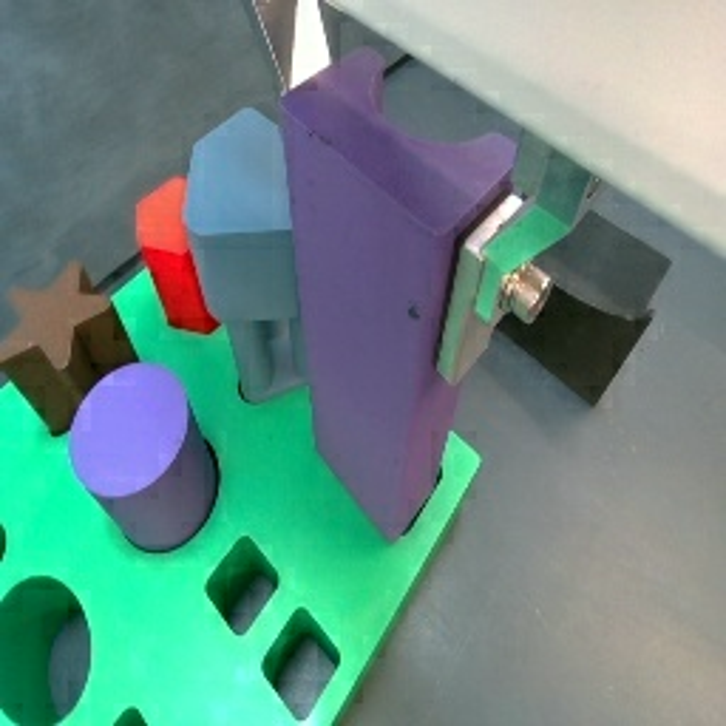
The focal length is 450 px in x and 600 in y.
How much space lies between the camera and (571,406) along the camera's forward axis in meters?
0.318

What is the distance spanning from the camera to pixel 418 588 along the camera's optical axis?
0.853 ft

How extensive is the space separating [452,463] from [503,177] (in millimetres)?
148

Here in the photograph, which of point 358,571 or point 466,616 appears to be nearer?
point 358,571

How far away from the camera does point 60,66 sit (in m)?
0.330

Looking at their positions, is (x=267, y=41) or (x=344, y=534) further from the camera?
(x=344, y=534)

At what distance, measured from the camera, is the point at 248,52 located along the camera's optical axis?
0.410 metres

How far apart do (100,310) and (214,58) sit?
255mm

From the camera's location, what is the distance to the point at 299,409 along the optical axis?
0.254m

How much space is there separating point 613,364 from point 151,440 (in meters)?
0.277

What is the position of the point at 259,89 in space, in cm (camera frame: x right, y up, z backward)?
(-9.0, 19.6, -41.7)

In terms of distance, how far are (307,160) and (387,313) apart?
42 millimetres

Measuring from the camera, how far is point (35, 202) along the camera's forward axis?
32.4 cm

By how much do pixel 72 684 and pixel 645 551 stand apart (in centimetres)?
33.5

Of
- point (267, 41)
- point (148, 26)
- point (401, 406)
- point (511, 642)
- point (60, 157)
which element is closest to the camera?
point (267, 41)

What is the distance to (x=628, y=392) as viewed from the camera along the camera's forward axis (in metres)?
0.324

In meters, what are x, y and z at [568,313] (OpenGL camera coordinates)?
(0.143, 0.026, -0.296)

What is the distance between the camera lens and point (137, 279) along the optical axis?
0.294 m

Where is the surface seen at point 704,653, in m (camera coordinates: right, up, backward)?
(0.197, -0.121, -0.248)

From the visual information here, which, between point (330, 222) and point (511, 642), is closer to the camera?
point (330, 222)

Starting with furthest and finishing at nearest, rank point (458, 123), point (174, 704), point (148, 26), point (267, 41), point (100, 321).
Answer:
point (458, 123)
point (148, 26)
point (100, 321)
point (174, 704)
point (267, 41)

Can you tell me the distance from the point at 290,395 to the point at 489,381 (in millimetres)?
152

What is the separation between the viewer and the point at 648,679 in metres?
0.241
